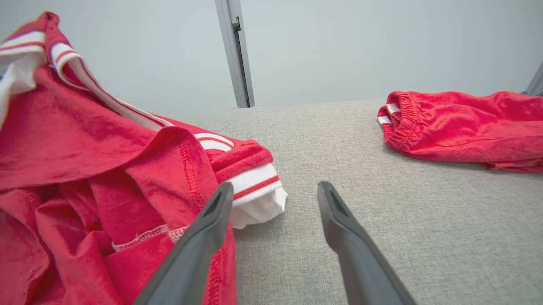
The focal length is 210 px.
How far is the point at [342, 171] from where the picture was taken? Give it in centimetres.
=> 21.9 cm from the camera.
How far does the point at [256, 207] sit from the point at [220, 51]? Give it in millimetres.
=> I get 610 mm.
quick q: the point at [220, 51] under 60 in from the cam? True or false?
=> true
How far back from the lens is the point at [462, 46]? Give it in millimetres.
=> Depth: 590 mm.
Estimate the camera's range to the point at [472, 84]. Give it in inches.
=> I'd estimate 25.6 in.
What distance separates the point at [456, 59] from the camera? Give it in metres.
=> Roughly 0.611 m from the viewpoint.
